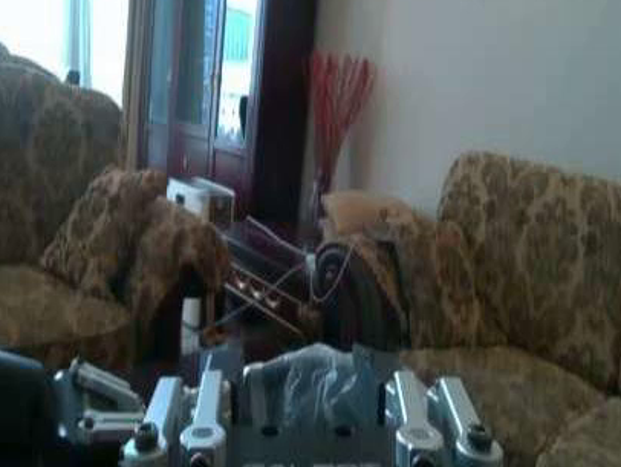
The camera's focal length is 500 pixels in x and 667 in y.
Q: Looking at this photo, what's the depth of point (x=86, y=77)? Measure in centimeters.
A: ~376.1 cm
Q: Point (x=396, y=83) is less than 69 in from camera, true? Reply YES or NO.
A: NO
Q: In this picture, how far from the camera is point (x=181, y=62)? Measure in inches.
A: ~140.6 in
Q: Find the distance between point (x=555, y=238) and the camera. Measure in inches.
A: ~73.3 in
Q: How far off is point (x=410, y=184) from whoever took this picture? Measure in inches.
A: ~104.6 in
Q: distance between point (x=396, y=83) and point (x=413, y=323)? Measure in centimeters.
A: ~130.2 cm
